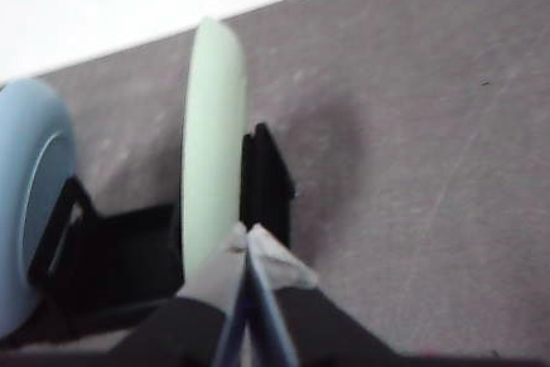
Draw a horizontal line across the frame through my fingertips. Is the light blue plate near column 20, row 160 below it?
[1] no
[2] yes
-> 1
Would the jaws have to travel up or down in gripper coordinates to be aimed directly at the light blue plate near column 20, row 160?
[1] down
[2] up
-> 1
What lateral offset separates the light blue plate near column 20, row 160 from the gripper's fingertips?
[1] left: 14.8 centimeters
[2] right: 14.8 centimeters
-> 1
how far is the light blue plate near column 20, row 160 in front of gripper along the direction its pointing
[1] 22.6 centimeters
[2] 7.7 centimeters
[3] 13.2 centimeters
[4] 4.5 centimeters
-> 1
